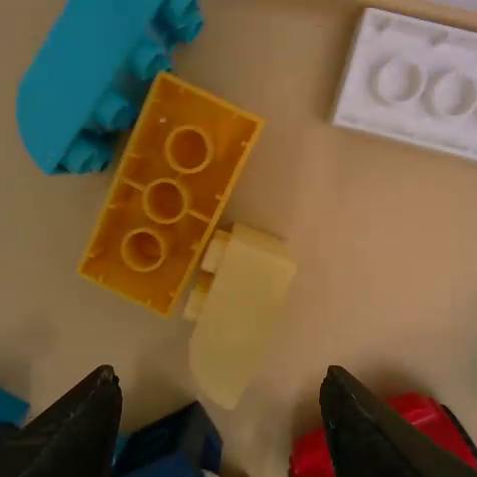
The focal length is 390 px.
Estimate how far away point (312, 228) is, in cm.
13.6
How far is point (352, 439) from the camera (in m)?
0.076
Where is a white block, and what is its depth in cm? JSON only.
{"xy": [428, 85], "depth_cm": 11.4}
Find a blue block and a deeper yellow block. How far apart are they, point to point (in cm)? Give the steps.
Blue block: pixel (180, 445), depth ≈ 12.9 cm
Deeper yellow block: pixel (191, 141), depth ≈ 11.4 cm
Offset across the image ≈ 9.6 cm
Depth offset = 12.9 − 11.4 = 1.5 cm
Distance = √(offset across the image² + depth offset²) = √(9.6² + 1.5²) = 9.7 cm
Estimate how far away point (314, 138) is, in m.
0.129
